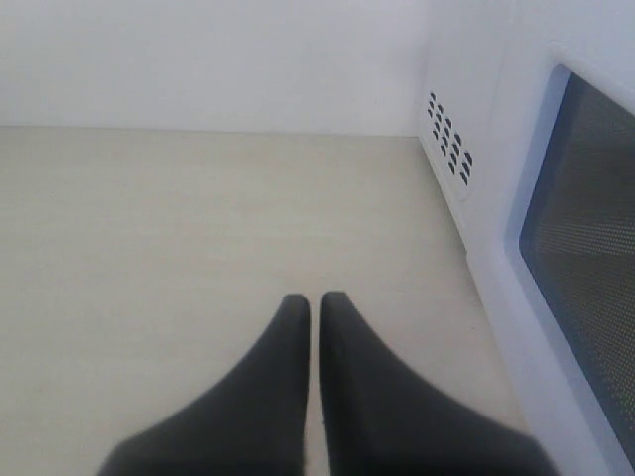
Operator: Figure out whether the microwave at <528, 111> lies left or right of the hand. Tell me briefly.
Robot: Confirmed: right.
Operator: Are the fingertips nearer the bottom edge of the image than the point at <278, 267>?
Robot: Yes.
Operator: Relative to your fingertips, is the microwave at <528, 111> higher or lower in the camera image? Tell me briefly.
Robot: The microwave at <528, 111> is higher in the camera image.
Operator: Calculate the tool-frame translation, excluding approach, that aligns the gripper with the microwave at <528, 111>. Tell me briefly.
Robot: Move 0.127 m right and 0.027 m up.
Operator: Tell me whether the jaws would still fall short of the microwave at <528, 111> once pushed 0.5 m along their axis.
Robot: no
